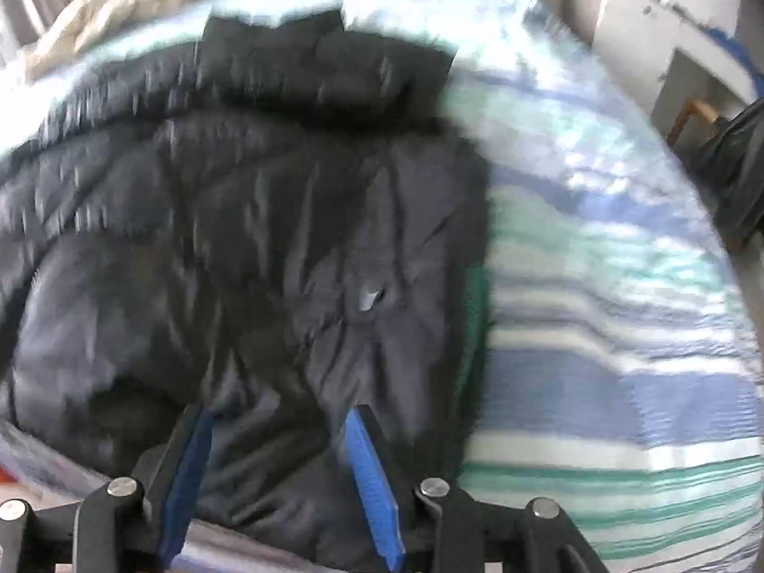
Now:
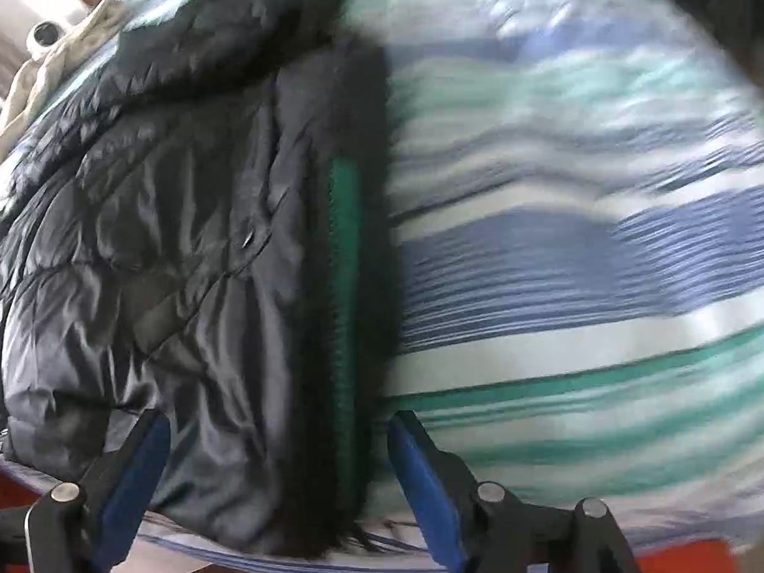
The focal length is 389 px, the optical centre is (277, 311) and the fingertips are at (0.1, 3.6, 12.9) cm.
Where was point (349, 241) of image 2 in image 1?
[472, 336]
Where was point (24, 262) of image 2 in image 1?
[75, 211]
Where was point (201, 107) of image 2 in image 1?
[315, 138]
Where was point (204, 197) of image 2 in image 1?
[316, 235]
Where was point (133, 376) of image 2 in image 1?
[233, 390]
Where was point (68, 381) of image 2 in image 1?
[143, 372]
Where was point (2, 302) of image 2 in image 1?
[34, 243]
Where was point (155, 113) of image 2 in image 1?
[268, 121]
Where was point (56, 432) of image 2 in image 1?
[103, 418]
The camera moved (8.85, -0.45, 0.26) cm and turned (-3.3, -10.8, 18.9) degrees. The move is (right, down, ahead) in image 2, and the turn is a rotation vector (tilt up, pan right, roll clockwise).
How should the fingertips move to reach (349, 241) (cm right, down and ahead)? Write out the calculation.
Match in image 1: (472, 336)
Lens distortion: too large to triangulate
Depth ≈ 15.2 cm
Right of the camera = (x - centre x) · depth / focal length = (349 - 277) · 15.2 / 389 = 2.8 cm
Down from the camera = (y - centre y) · depth / focal length = (241 - 311) · 15.2 / 389 = -2.7 cm
From the fingertips = (right, down, depth) - fingertips = (2.8, -2.7, 15.2) - (0.1, 3.6, 12.9) = (2.7, -6.3, 2.3) cm
If I closed now, would that point be between the fingertips? no
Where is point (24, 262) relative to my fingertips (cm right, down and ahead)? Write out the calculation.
Match in image 1: (75, 211)
Lens distortion: too large to triangulate
Depth ≈ 25.6 cm
Right of the camera ≈ -19.8 cm
Down from the camera ≈ -3.9 cm
From the fingertips = (right, down, depth) - fingertips = (-19.8, -3.9, 25.6) - (0.1, 3.6, 12.9) = (-19.9, -7.5, 12.7) cm
If I closed now, would that point be between the fingertips? no
